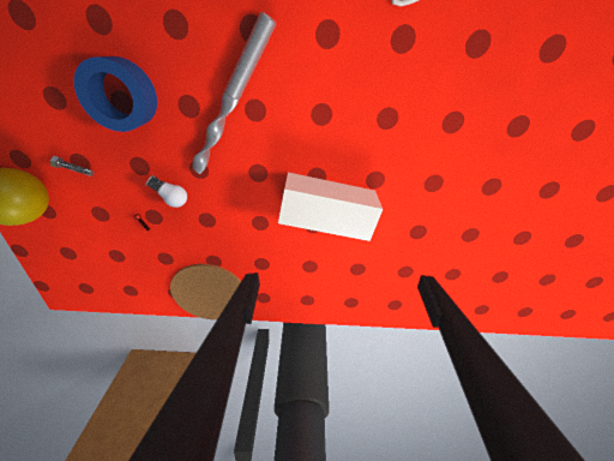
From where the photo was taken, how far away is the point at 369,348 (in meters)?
1.666

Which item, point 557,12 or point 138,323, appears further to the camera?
point 138,323

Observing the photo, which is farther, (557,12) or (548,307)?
(548,307)

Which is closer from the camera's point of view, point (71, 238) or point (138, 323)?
point (71, 238)

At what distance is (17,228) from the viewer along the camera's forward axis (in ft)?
0.983

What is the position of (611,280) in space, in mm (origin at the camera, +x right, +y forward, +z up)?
(340, 321, -56)

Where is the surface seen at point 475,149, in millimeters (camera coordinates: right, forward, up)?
(144, 244, 69)

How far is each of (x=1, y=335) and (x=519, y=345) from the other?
2.984 metres

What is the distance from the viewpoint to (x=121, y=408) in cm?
144.0

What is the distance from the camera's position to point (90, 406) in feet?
6.943

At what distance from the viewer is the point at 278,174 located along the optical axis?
0.261 m

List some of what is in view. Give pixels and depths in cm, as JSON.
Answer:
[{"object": "bulb", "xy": [168, 191], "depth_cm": 25.4}, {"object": "block", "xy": [330, 207], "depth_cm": 23.7}, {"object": "ball", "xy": [20, 197], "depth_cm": 23.8}, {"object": "bolt", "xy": [142, 222], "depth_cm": 28.7}, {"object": "coaster", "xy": [204, 289], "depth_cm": 33.7}]

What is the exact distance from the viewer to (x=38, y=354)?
177.1 cm

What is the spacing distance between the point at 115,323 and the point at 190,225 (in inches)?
66.45

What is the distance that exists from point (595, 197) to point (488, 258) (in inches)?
4.08

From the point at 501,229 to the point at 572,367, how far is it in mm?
2173

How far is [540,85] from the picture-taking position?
0.217m

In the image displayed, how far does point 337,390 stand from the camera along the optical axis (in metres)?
1.924
